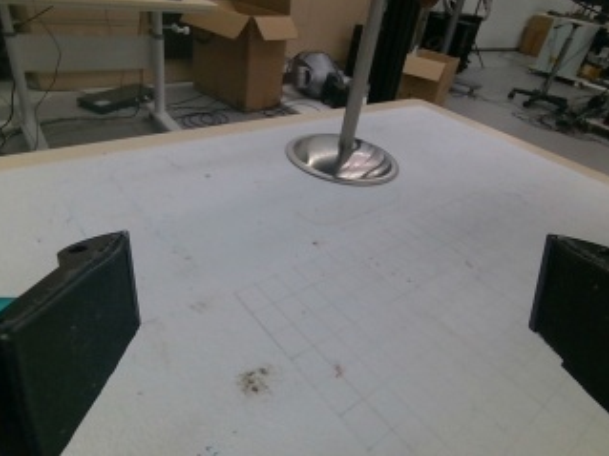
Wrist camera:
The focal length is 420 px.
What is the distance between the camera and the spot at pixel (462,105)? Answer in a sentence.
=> Seen from the camera, the spot at pixel (462,105) lies at a depth of 328.1 centimeters.
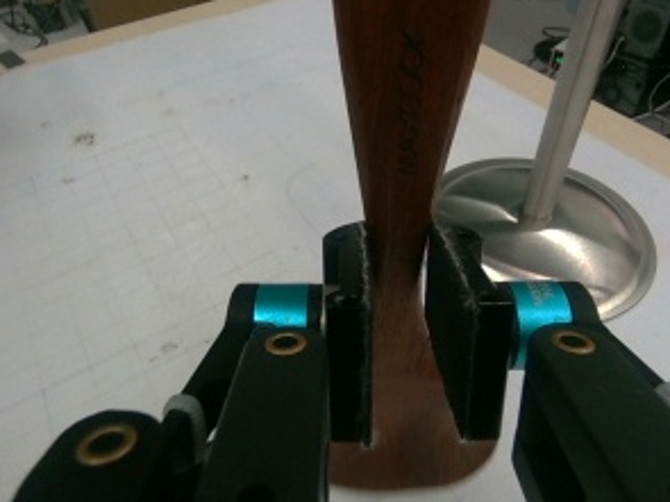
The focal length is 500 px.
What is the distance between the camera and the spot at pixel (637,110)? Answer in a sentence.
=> Seen from the camera, the spot at pixel (637,110) lies at a depth of 145.7 centimeters.
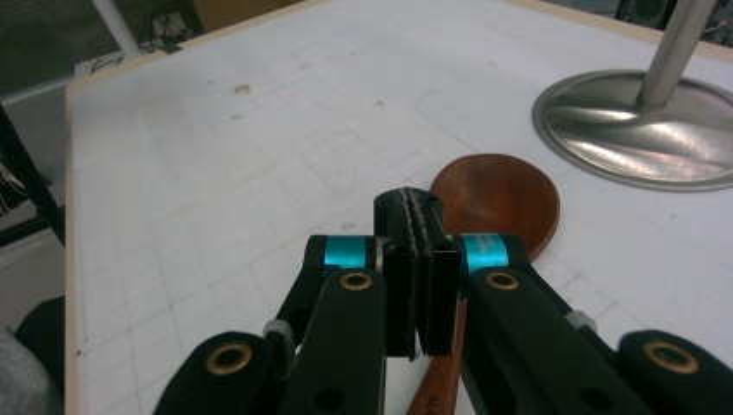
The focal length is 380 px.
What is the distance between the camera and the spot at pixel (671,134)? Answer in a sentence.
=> Seen from the camera, the spot at pixel (671,134) lies at a depth of 24.5 centimeters.
